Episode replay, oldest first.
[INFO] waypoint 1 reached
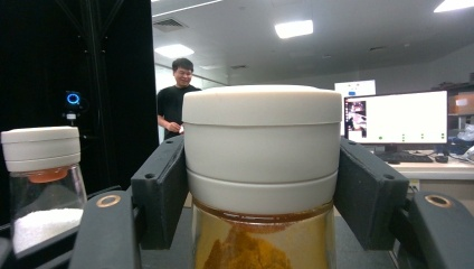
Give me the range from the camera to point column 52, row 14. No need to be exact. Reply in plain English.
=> Estimated at 46 inches.
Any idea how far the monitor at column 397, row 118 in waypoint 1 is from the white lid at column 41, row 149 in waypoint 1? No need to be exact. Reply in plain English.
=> 69 inches
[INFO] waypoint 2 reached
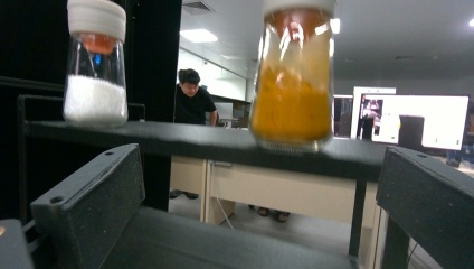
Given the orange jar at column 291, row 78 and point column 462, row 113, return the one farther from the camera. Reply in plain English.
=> That would be point column 462, row 113.
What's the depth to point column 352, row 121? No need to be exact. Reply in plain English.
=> Estimated at 65 inches.
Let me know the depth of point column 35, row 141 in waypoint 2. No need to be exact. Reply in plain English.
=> 42 inches from the camera.
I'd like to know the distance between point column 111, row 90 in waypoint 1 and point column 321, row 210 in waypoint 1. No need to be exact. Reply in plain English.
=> It's about 59 inches.
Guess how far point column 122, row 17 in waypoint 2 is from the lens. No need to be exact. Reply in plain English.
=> It's 10 inches away.
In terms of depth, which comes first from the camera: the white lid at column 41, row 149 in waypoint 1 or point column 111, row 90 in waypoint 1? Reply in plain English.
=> The white lid at column 41, row 149 in waypoint 1 is the nearer one.
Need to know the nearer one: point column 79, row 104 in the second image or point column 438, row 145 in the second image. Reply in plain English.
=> Should be point column 79, row 104 in the second image.
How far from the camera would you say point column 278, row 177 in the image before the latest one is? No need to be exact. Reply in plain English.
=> Roughly 3 inches.
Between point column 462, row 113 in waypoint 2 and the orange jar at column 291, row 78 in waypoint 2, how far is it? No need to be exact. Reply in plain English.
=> It comes to 68 inches.
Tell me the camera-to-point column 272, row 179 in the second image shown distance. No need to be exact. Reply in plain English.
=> About 64 inches from the camera.
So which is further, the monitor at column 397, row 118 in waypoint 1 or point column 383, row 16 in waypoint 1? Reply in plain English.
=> I'd go with point column 383, row 16 in waypoint 1.
